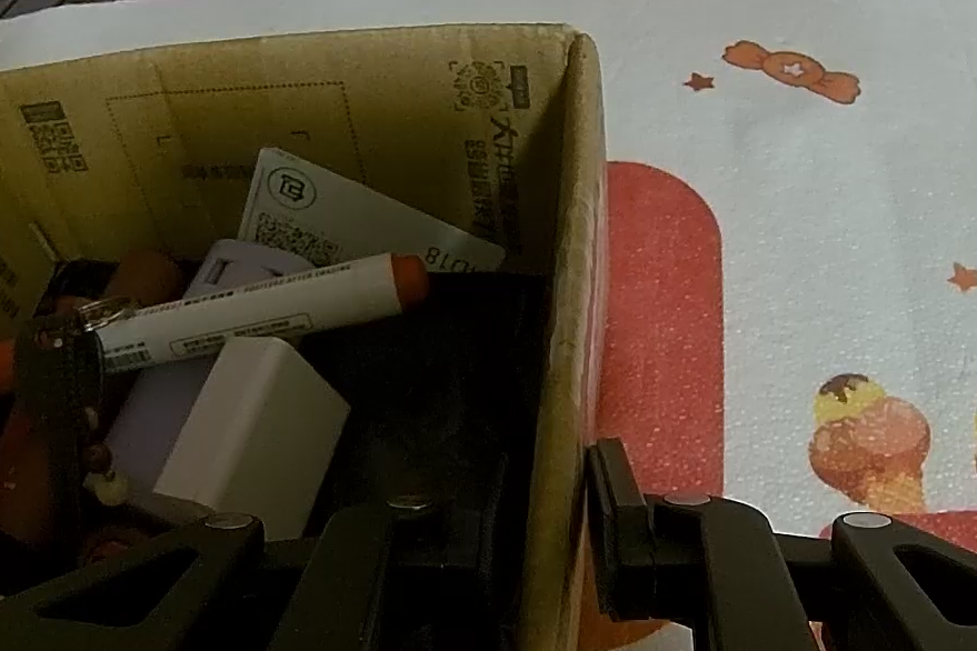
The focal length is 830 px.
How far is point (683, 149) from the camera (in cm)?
31.9
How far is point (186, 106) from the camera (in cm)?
19.3
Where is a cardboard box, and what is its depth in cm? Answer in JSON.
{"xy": [102, 157], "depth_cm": 19.7}
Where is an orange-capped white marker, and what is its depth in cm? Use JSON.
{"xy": [374, 287], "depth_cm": 16.9}
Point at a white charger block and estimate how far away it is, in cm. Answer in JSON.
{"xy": [262, 427], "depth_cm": 15.0}
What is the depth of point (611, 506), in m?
0.10
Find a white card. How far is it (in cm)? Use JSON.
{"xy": [312, 211], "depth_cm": 20.6}
